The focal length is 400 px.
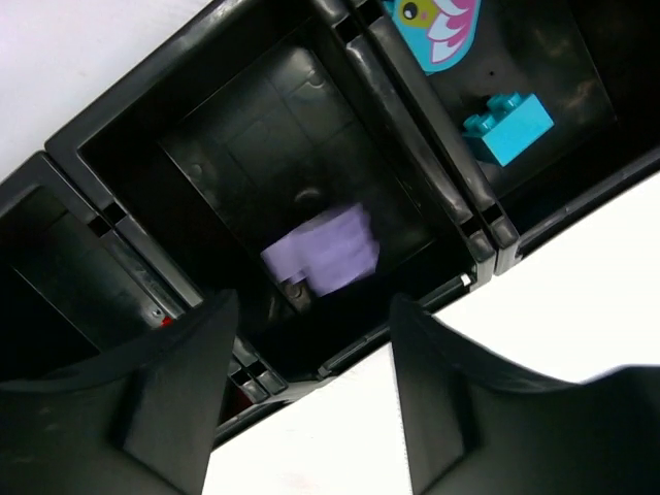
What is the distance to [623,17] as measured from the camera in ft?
0.597

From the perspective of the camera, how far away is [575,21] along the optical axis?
204 mm

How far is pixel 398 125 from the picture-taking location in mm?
148

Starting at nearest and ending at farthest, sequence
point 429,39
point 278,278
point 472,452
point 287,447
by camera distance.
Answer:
point 472,452, point 429,39, point 278,278, point 287,447

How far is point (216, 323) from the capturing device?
0.398 feet

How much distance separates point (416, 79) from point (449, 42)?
0.062 metres

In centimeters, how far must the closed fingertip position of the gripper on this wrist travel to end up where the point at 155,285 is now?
6.8

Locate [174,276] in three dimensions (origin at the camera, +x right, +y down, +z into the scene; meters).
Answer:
(-0.062, 0.009, 0.166)

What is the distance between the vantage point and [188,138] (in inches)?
8.72

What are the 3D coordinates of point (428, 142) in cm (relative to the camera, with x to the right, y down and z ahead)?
(3.8, -4.2, 15.1)

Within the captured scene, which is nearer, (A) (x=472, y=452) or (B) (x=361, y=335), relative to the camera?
(A) (x=472, y=452)

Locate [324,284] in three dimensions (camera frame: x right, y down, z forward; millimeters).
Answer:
(-1, 16, 209)

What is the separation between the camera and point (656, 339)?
0.275 m

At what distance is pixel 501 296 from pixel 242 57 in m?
0.208

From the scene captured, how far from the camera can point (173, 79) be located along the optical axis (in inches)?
5.85

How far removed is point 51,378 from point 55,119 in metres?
0.204

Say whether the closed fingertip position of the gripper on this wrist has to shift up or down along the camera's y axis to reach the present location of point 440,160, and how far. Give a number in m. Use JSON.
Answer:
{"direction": "up", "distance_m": 0.053}

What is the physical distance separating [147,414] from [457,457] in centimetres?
5.8

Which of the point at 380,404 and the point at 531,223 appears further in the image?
the point at 380,404

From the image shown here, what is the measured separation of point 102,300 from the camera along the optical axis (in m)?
0.252

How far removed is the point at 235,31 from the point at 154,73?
3.4cm

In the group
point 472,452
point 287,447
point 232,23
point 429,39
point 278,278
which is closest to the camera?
point 472,452

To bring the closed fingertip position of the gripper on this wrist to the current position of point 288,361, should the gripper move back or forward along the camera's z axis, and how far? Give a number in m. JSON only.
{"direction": "forward", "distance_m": 0.059}

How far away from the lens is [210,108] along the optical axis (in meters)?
0.217

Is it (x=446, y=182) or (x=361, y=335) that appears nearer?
(x=446, y=182)

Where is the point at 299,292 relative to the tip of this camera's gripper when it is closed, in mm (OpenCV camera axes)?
(-11, 7, 100)
